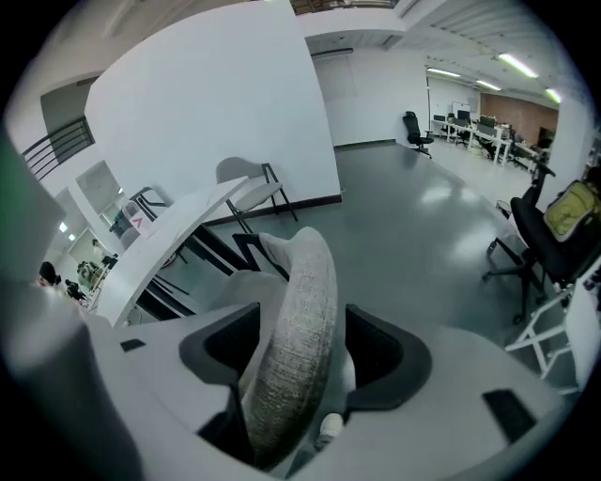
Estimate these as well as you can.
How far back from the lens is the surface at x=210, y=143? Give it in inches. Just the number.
43.7
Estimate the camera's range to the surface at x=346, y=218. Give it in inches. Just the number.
51.0
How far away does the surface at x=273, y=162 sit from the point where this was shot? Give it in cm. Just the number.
124.9
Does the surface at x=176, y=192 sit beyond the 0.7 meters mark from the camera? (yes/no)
Yes.
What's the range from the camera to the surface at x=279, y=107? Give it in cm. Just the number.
91.2
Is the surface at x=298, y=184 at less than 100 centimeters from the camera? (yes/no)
No.
